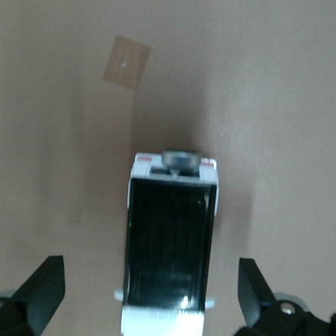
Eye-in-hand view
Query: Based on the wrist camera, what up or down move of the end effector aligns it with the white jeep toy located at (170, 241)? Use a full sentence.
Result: Aligning the fingers with the white jeep toy located at (170, 241), as seen in the wrist camera, takes a vertical move of 2.3 centimeters up.
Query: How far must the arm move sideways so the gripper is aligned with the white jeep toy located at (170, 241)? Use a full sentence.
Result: Relative to the jaws, the side-to-side position of the white jeep toy located at (170, 241) is 0.9 centimeters right.
